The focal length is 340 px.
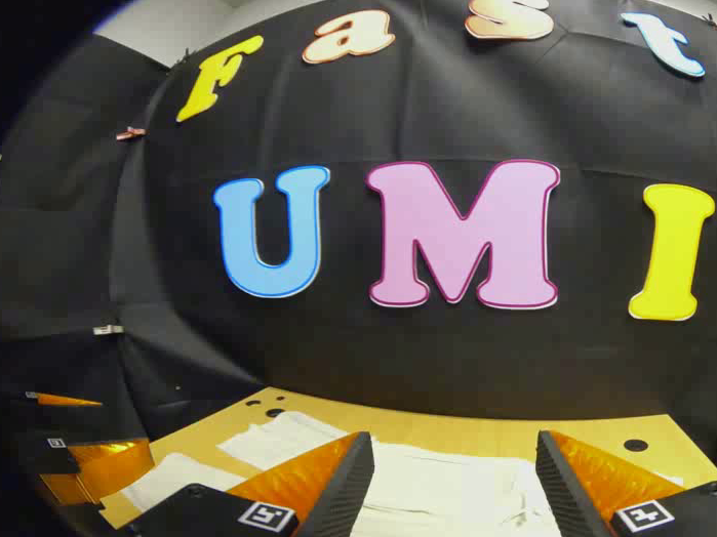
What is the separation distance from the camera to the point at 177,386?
0.814 meters

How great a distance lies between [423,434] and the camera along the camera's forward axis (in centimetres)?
59.1

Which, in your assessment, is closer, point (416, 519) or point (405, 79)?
point (416, 519)

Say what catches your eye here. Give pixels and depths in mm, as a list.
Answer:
- table [445, 428]: 607 mm
- trousers [455, 531]: 280 mm

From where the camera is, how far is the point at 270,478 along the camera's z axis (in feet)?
0.319

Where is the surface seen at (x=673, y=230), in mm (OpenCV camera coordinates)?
(569, -101, 396)

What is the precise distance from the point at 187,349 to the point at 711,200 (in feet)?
4.421

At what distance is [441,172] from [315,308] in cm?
42.0

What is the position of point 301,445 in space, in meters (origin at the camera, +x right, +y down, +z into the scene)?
(-0.137, 0.384, 0.559)

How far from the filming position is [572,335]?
518 millimetres

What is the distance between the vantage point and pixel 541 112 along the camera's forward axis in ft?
1.548

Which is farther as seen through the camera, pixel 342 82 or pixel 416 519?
pixel 342 82

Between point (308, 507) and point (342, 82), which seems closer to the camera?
point (308, 507)

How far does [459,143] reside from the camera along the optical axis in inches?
21.86

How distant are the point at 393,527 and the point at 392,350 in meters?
0.419

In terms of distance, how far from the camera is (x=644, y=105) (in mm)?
372

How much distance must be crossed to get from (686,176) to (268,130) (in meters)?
0.898

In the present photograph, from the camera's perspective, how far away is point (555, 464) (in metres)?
0.086
